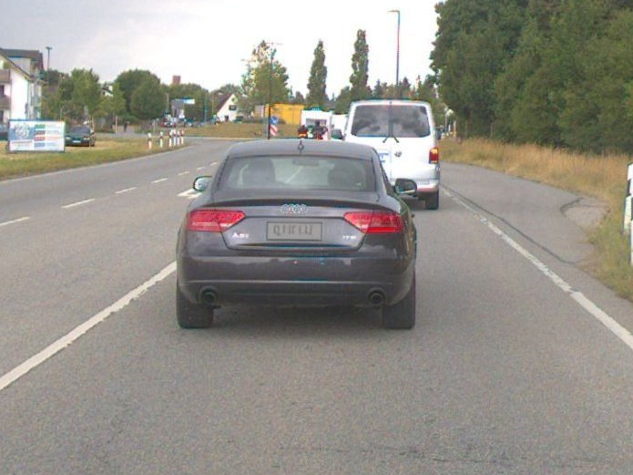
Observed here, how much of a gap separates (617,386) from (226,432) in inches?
106

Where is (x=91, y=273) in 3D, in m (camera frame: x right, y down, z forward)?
(-2.31, 0.35, 15.53)

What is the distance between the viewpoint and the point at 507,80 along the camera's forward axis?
78644 mm

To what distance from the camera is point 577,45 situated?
65.5 m

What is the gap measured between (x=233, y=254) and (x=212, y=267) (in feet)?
0.56

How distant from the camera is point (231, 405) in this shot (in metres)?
8.34

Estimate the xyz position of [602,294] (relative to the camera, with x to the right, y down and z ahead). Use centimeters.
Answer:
(272, 52, 1389)

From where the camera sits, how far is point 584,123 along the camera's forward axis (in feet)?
206

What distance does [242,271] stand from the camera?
10.4 meters

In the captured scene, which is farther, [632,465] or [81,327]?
[81,327]

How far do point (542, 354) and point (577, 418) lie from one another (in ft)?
7.24

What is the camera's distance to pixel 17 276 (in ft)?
50.1

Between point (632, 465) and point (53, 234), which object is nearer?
point (632, 465)

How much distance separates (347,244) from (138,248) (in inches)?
337

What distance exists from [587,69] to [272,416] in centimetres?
5560

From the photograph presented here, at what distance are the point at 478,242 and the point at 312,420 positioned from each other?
12286mm

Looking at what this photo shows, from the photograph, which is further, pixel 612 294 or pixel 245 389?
pixel 612 294

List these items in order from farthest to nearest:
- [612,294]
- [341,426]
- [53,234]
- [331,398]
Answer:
[53,234] > [612,294] > [331,398] > [341,426]

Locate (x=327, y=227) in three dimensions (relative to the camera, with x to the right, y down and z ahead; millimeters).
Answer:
(77, -69, 10410)

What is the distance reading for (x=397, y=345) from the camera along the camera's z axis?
1064 cm

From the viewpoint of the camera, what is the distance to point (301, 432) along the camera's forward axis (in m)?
7.65

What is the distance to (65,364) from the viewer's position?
32.1 ft

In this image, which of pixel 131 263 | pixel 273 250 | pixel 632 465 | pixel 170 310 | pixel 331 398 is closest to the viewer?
pixel 632 465
